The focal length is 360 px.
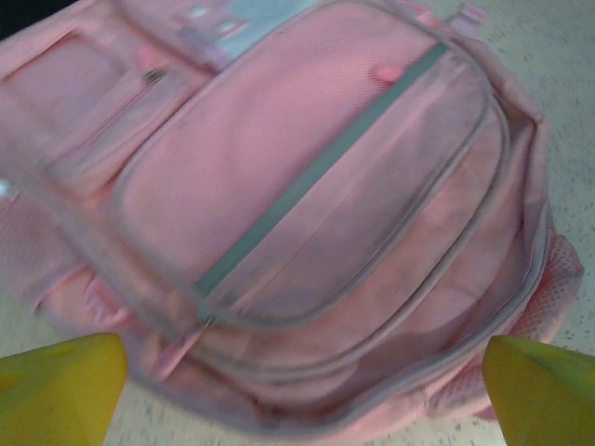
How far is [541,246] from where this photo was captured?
20.0cm

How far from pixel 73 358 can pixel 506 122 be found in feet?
0.843

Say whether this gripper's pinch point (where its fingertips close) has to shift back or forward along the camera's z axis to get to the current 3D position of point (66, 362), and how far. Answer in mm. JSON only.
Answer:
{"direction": "back", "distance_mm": 19}

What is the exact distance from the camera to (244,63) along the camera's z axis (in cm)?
23.4

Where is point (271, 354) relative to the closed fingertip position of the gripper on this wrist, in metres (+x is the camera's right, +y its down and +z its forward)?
(-0.015, 0.035, 0.096)

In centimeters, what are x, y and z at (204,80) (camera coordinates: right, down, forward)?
(-6.6, -10.1, 25.5)

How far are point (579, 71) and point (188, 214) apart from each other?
39.8 cm

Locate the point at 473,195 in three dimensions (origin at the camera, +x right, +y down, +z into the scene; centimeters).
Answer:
(10.4, -1.6, 21.2)

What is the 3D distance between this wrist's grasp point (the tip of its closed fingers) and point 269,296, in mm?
88

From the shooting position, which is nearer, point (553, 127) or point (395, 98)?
point (395, 98)

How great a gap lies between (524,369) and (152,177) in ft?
0.640

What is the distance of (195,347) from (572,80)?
0.411 meters

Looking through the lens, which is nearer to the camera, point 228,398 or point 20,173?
point 228,398

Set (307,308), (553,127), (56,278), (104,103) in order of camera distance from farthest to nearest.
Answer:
(553,127) > (104,103) > (56,278) > (307,308)

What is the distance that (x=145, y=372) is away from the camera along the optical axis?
0.196 metres

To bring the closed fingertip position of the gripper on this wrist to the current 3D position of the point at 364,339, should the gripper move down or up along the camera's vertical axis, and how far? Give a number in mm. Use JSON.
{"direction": "down", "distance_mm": 27}

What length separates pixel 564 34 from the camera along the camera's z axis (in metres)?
0.371

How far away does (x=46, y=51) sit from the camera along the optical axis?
10.88 inches

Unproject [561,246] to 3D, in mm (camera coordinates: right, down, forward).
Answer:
(158, 14, 214)

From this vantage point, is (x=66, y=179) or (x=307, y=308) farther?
(x=66, y=179)

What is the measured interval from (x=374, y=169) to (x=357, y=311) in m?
0.079

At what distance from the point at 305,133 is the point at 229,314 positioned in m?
0.114

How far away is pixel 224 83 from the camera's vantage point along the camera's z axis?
0.231m

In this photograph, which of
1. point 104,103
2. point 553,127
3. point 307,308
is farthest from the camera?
point 553,127

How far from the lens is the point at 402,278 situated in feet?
0.641

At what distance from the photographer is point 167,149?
8.48 inches

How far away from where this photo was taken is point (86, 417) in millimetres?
79
